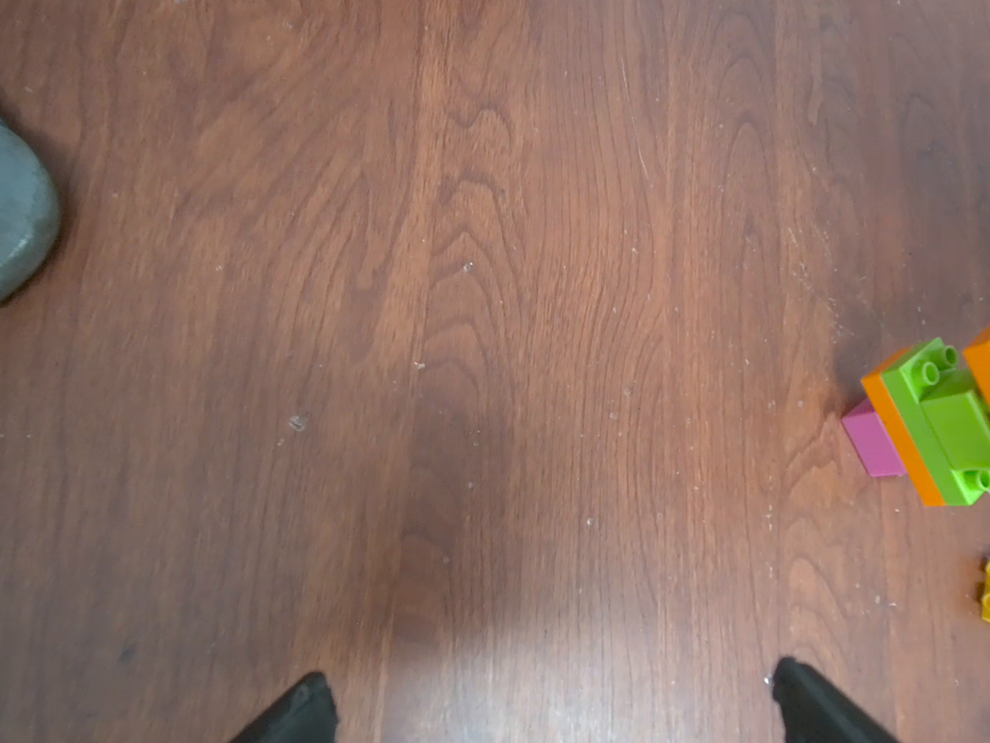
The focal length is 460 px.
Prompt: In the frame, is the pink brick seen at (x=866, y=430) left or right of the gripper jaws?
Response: right

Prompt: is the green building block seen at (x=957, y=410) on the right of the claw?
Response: yes

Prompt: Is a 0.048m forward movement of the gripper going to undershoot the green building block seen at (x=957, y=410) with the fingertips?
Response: yes

